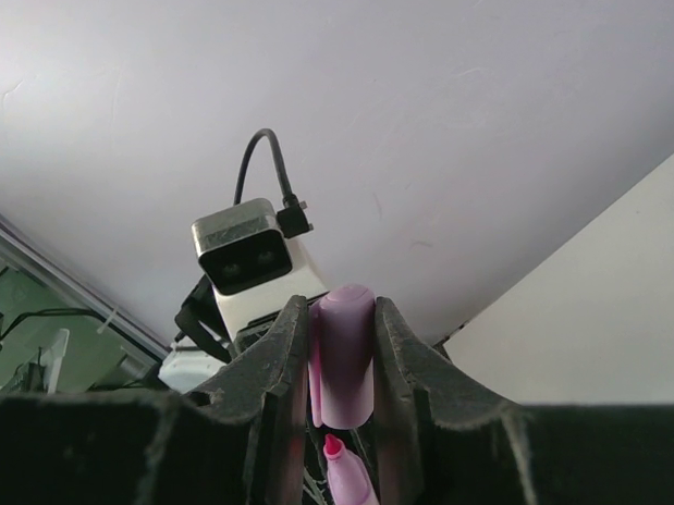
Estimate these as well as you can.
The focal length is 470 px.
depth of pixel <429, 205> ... 28 inches.
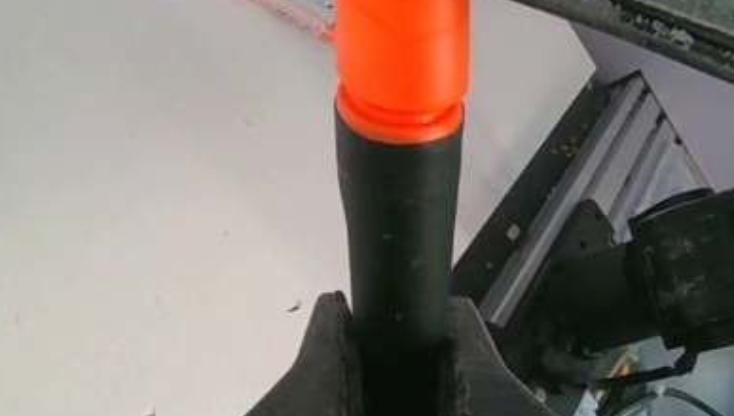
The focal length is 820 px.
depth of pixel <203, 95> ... 16 inches.
